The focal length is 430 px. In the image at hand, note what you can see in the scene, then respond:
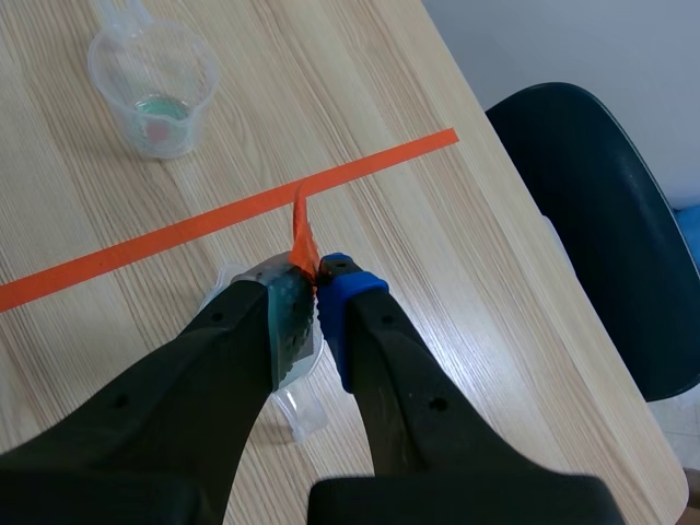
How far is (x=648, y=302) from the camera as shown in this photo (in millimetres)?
552

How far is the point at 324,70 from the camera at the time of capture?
0.493 m

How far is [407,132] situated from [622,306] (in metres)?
0.372

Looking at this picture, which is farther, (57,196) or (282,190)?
(282,190)

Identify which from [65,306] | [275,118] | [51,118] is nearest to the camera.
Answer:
[65,306]

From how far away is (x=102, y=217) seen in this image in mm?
370

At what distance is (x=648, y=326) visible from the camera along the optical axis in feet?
1.835

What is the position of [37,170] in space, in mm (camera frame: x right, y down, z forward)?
(-273, -77, 361)

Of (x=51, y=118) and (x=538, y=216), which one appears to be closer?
(x=51, y=118)

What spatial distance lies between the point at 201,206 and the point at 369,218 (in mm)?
171

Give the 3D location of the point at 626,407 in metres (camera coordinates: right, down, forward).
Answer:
(0.337, 0.184, 0.529)

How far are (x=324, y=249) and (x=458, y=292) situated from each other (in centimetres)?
16.1

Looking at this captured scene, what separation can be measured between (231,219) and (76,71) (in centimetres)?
19.8

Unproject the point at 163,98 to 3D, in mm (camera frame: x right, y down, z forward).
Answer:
(-189, -158, 415)

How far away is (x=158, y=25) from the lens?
378mm

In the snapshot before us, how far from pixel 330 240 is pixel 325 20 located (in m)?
0.279

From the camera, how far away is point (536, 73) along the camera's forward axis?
1.086 m

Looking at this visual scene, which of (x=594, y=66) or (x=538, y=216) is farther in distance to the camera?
(x=594, y=66)

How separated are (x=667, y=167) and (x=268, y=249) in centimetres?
130.1

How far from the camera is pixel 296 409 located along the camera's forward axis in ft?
1.268

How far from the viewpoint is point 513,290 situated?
51.0 centimetres

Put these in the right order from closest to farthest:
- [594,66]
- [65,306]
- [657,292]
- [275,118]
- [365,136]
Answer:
[65,306], [275,118], [365,136], [657,292], [594,66]

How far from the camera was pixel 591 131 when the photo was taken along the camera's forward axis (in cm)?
53.3
